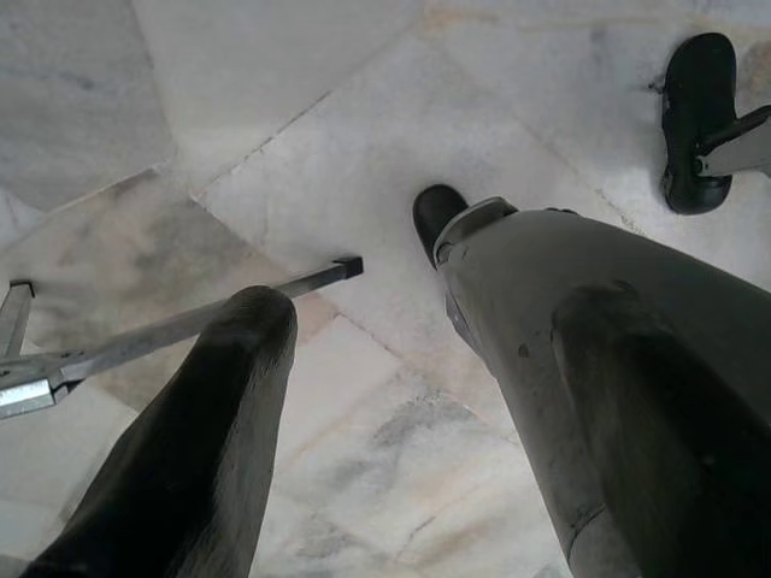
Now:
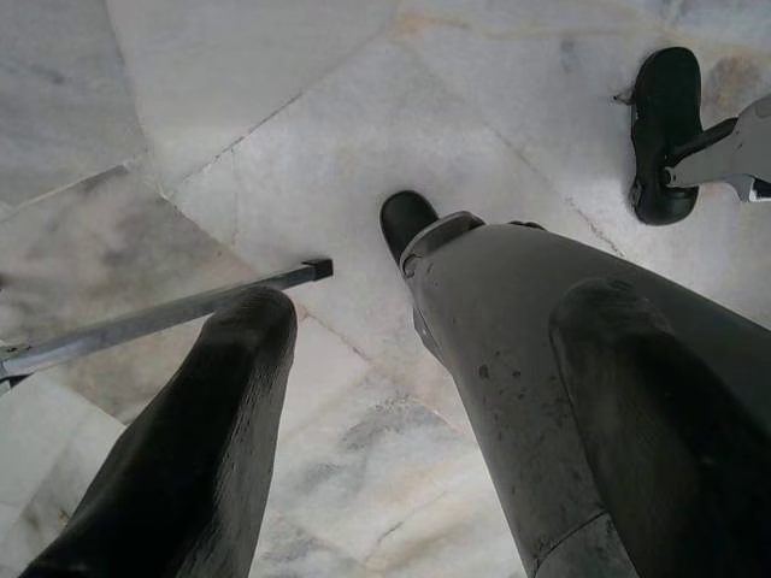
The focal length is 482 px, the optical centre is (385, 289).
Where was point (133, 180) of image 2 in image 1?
[162, 183]
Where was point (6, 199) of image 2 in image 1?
[38, 205]
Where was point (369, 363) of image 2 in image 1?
[400, 359]
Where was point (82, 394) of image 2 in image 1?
[116, 397]
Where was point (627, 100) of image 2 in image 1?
[660, 88]
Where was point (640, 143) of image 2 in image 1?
[672, 133]
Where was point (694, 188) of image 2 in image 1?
[727, 177]
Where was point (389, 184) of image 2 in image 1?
[420, 180]
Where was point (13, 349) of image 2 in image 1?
[67, 355]
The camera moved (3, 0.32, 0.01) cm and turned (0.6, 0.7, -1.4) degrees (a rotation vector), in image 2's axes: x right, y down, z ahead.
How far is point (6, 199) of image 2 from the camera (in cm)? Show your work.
Match in image 1: (38, 205)
Lens distortion: small
With the camera's turn undone = (38, 205) rotated by (-0.6, -0.7, 1.4) degrees = (32, 201)
Parallax in x = 32 − 6 = 26 px
Pixels from centre = 32 − 385 = -353 px
Depth = (focal length × move right − pixels from centre × move ahead) / parallax = (482 × 3 − (-353) × 0.01) / 26 = (1446 − (-3.53)) / 26 = 1449.53 / 26 = 55.8 cm
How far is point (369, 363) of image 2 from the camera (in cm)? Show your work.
Match in image 1: (400, 359)
Lens distortion: small
With the camera's turn undone = (400, 359) rotated by (-0.6, -0.7, 1.4) degrees = (392, 364)
Parallax in x = 392 − 369 = 23 px
Pixels from centre = 392 − 385 = 7 px
Depth = (focal length × move right − pixels from centre × move ahead) / parallax = (482 × 3 − 7 × 0.01) / 23 = (1446 − 0.07) / 23 = 1445.93 / 23 = 62.9 cm
